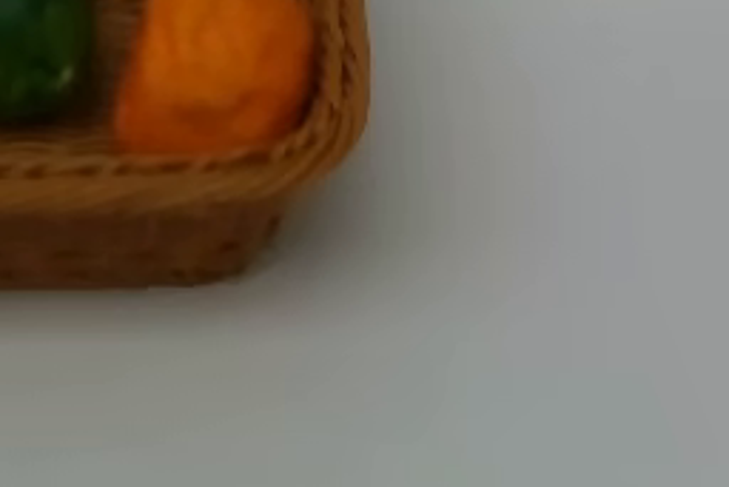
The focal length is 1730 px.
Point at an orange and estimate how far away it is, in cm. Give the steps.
Position in the image: (220, 64)
Edges: (132, 54), (311, 54)
Span in the image = 311 - 132 = 179 px
Physical span ~ 5.9 cm
Distance = focal length * physical span / span in the image = 1730 * 5.9 / 179 = 57.0 cm
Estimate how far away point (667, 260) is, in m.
0.568
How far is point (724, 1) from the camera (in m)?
0.660
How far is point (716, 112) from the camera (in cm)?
61.7
